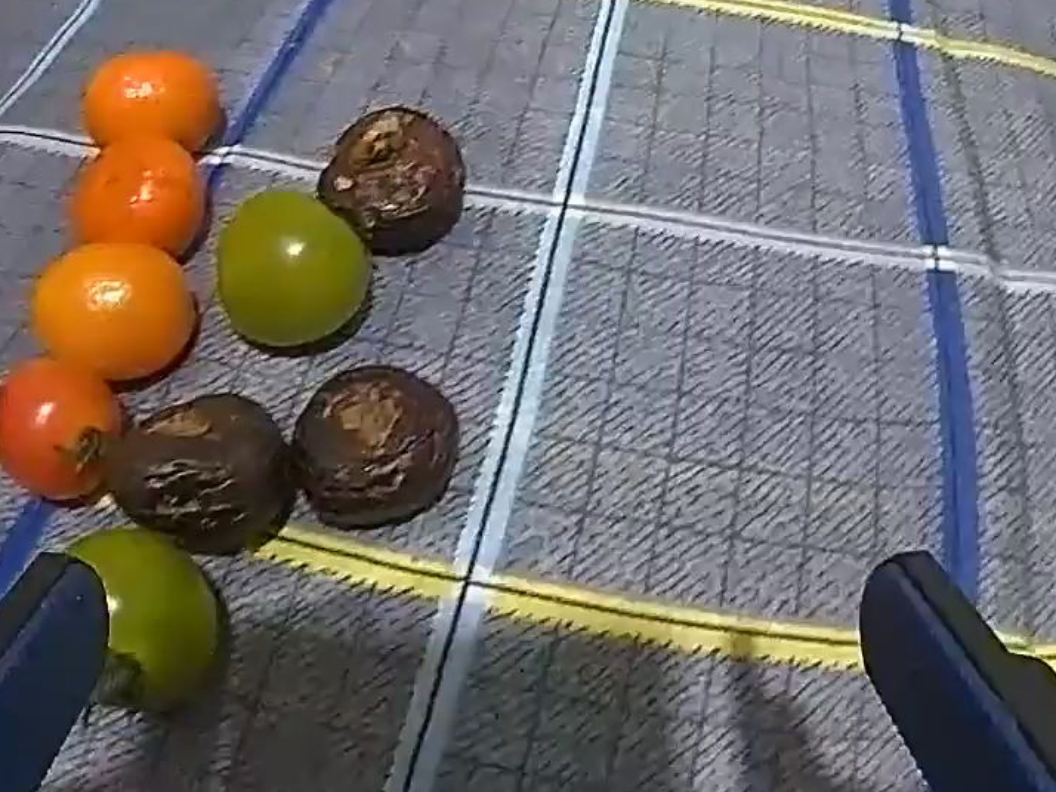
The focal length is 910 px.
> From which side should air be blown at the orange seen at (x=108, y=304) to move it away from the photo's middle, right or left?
Right.
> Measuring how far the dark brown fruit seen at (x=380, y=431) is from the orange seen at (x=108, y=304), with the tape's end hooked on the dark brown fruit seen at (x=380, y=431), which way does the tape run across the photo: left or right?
Left.
